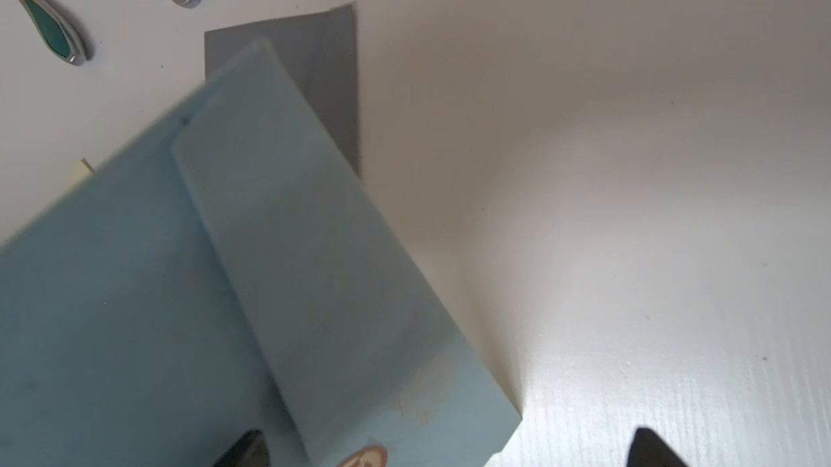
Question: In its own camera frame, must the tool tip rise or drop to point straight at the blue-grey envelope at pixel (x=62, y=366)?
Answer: Up

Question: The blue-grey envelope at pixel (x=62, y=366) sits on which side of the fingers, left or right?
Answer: Left

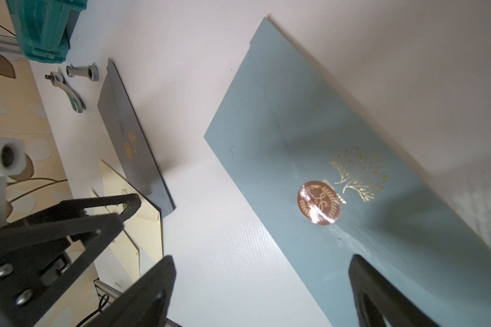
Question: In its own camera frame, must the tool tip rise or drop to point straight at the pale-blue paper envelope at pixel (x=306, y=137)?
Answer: Up

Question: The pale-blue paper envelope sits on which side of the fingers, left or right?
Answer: Right

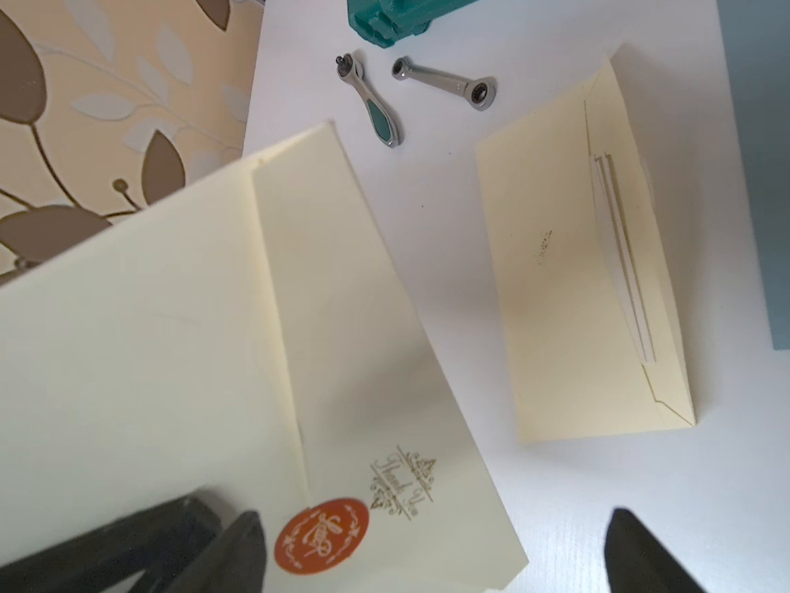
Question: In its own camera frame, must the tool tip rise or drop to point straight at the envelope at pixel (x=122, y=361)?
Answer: Up

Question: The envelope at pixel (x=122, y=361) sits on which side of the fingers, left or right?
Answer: Left

